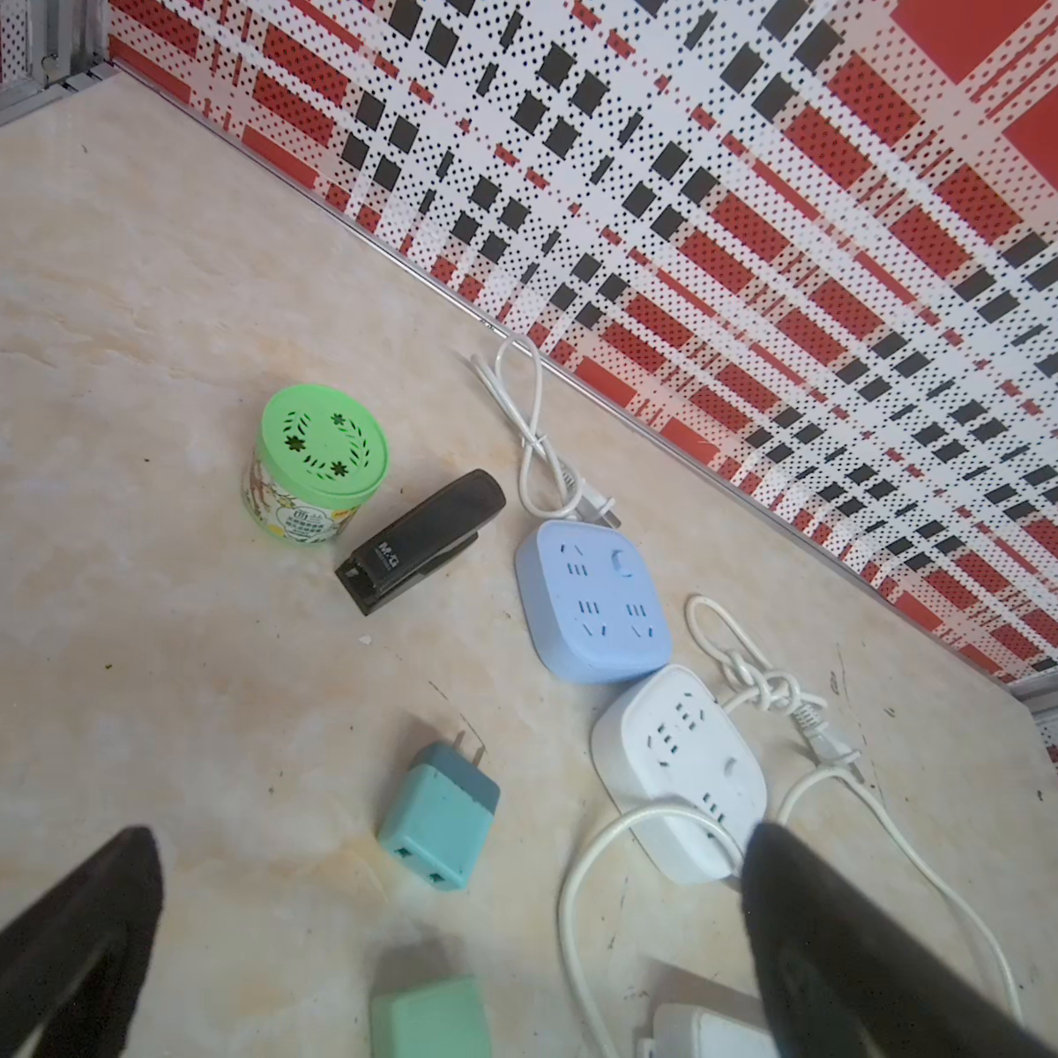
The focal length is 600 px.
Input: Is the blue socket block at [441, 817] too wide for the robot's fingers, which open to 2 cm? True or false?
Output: True.
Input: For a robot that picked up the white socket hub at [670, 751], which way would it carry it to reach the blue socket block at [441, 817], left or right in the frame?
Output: left
